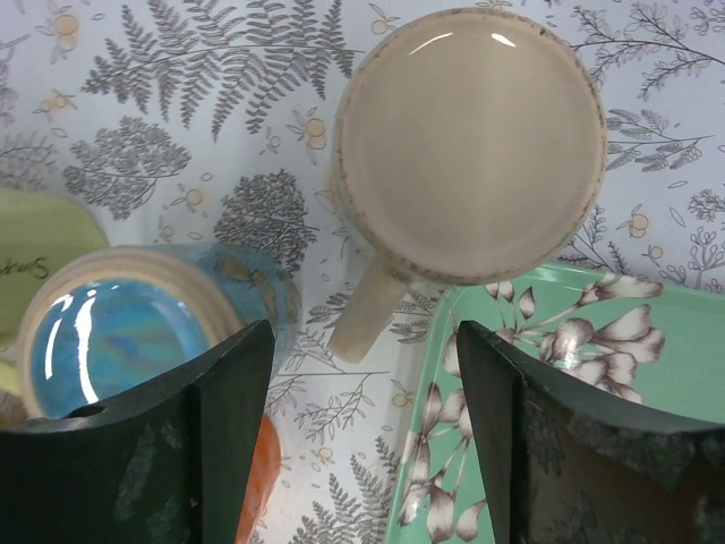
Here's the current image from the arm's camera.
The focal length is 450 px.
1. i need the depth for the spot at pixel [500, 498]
103 millimetres
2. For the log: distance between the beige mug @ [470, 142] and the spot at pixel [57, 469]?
105 millimetres
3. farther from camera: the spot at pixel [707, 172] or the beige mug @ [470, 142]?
The spot at pixel [707, 172]
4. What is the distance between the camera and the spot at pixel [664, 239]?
254 millimetres
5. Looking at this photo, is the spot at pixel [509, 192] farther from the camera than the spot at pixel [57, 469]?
Yep
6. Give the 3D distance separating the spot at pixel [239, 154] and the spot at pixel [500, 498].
222 millimetres
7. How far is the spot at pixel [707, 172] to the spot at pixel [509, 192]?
211 millimetres
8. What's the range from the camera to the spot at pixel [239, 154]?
256 millimetres
